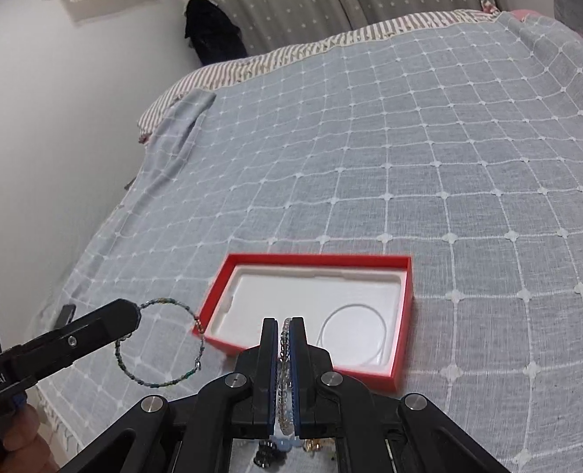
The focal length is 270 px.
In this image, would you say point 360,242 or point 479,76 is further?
point 479,76

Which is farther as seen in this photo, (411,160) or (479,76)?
(479,76)

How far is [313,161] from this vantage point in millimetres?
460

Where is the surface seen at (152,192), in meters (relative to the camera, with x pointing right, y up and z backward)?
(-0.403, 0.135, -0.710)

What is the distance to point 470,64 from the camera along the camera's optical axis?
16.74 inches

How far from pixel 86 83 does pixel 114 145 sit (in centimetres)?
56.2

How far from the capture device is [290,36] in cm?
196.6

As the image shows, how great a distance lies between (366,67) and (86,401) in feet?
3.078

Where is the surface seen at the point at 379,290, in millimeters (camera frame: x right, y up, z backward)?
(69, -42, -204)

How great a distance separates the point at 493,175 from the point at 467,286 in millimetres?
182

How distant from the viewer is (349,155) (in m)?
0.431

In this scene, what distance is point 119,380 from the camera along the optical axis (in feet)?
0.939

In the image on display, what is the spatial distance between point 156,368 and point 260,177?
0.366 m

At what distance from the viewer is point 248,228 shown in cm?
39.6

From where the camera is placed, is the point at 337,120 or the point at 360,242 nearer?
the point at 360,242

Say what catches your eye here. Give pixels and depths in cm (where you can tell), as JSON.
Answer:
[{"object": "pale beaded bracelet", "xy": [286, 374]}, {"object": "red box", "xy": [403, 321], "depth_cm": 17.2}]

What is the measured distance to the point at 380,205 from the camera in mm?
324

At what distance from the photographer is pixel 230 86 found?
861 millimetres
